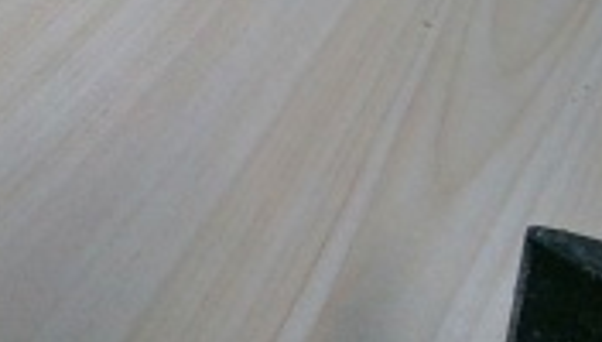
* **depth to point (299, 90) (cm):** 16.2
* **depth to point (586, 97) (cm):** 18.4
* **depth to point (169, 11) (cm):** 16.5
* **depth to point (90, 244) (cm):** 12.9
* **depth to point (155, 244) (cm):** 13.2
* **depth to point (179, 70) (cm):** 15.7
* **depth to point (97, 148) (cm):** 14.1
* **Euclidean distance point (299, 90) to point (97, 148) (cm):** 4.6
